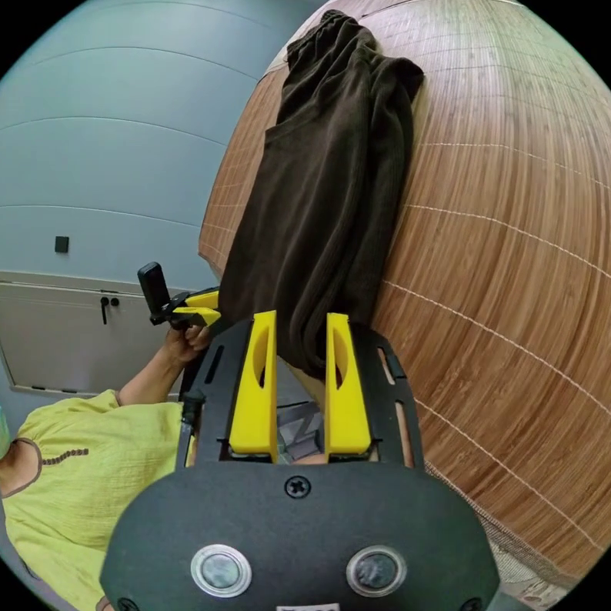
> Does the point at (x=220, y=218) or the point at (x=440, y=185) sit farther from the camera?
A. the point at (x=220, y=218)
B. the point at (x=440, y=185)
A
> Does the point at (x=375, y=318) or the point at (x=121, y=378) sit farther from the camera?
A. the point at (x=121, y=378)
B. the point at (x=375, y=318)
A
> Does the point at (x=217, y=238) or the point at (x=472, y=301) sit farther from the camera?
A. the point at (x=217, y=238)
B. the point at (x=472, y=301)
A
